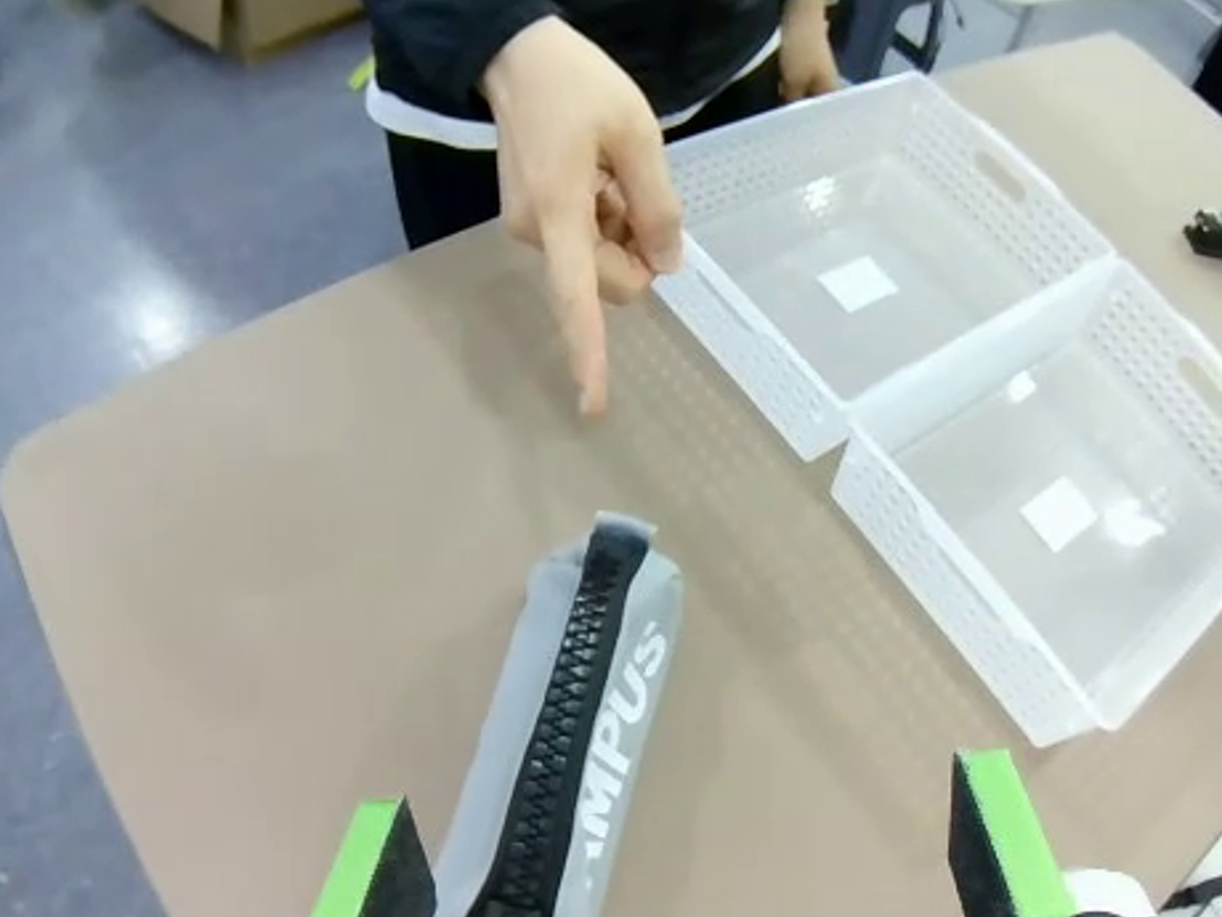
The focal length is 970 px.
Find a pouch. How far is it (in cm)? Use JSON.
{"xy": [569, 764], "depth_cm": 36.6}
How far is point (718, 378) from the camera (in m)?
0.589
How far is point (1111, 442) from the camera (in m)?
0.609
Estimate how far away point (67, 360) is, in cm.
158.6
